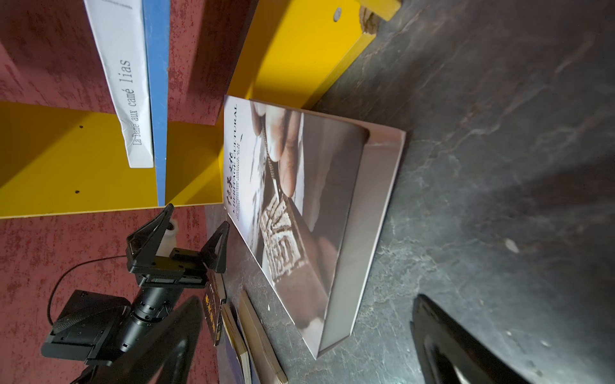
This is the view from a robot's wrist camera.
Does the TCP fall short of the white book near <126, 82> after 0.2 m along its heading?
no
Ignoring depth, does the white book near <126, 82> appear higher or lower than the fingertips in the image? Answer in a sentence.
The white book near <126, 82> is higher in the image.
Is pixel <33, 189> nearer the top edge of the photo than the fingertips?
Yes.
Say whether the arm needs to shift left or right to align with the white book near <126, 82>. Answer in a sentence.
Relative to my fingers, the white book near <126, 82> is on my left.
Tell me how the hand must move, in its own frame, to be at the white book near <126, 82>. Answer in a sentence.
The fingertips will meet the white book near <126, 82> after a gripper-frame move of 0.134 m left, 0.082 m up and 0.113 m forward.
